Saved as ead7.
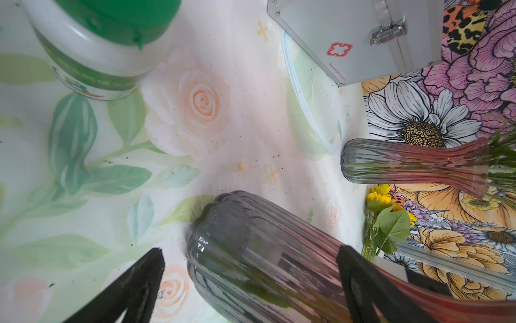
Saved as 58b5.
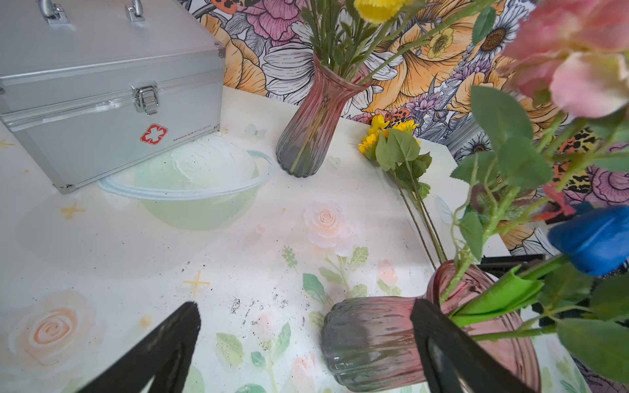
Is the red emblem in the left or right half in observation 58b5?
left
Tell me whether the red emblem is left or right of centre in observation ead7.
right
